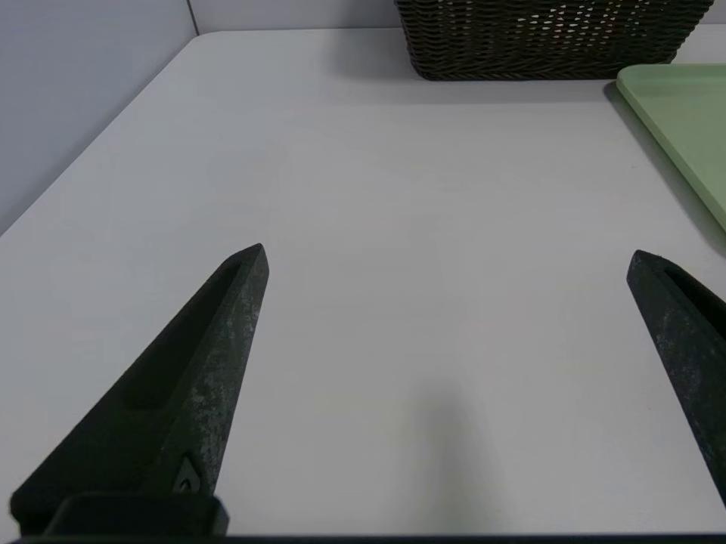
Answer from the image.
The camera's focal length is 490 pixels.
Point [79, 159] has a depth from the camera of 383mm.
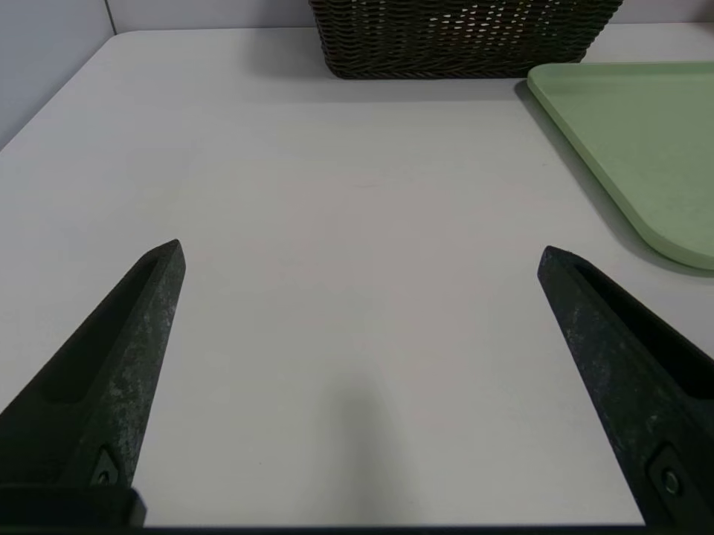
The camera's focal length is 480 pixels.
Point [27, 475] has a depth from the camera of 58mm.
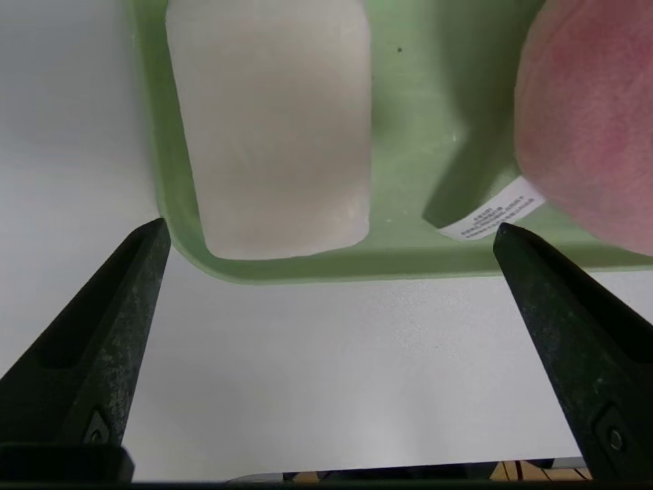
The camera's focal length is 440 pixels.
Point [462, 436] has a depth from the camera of 256mm.
